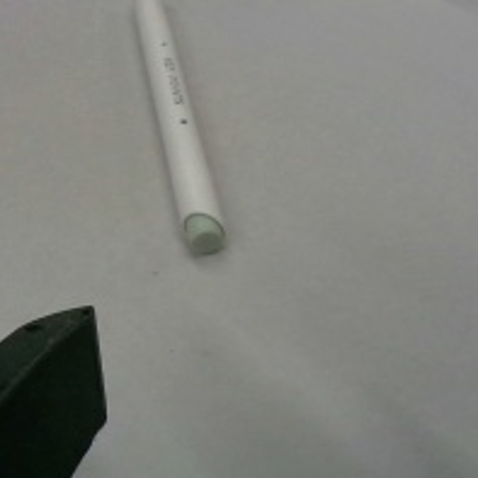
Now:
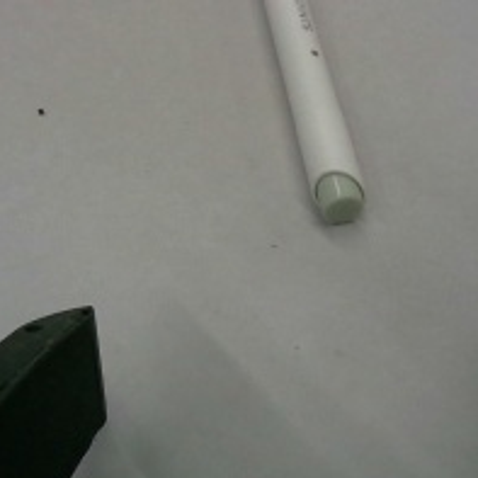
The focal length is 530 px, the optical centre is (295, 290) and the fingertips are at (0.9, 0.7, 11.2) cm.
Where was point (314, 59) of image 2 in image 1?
[183, 126]
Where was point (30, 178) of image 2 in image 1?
out of view
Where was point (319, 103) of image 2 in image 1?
[188, 160]
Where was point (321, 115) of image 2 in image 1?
[190, 169]
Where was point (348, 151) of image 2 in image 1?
[210, 197]
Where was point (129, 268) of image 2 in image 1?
[34, 296]
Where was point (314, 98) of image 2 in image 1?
[184, 156]
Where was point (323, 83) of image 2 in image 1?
[191, 145]
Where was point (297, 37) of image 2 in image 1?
[170, 110]
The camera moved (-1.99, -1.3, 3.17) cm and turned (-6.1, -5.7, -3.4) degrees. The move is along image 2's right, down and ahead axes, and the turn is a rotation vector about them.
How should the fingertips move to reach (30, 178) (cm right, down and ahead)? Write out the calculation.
Match in image 1: out of view, so can't triangulate
Depth: about 13.7 cm
Right of the camera = (x - centre x) * depth / focal length = (30 - 295) * 13.7 / 530 = -6.8 cm
Down from the camera = (y - centre y) * depth / focal length = (178 - 290) * 13.7 / 530 = -2.9 cm
From the fingertips = (right, down, depth) - fingertips = (-6.8, -2.9, 13.7) - (0.9, 0.7, 11.2) = (-7.7, -3.6, 2.5) cm
If I closed now, would that point be between the fingertips? no
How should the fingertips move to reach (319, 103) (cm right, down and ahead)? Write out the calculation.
Match in image 1: (188, 160)
Lens distortion: small
Without the rotation = (188, 160) rotated by (6.1, 5.7, 3.4) degrees = (249, 96)
Shift in x = 249 - 319 = -70 px
Pixels from centre = 249 - 295 = -46 px
Depth = (focal length * move right - pixels from centre * move ahead) / shift = (530 * (-1.99) - (-46) * 3.17) / (-70) = (-1054.7 - (-145.82)) / (-70) = -908.88 / (-70) = 13.0 cm
Right of the camera = (x - centre x) * depth / focal length = (319 - 295) * 13.0 / 530 = 0.6 cm
Down from the camera = (y - centre y) * depth / focal length = (103 - 290) * 13.0 / 530 = -4.6 cm
From the fingertips = (right, down, depth) - fingertips = (0.6, -4.6, 13.0) - (0.9, 0.7, 11.2) = (-0.3, -5.3, 1.8) cm
If I closed now, would that point be between the fingertips? no
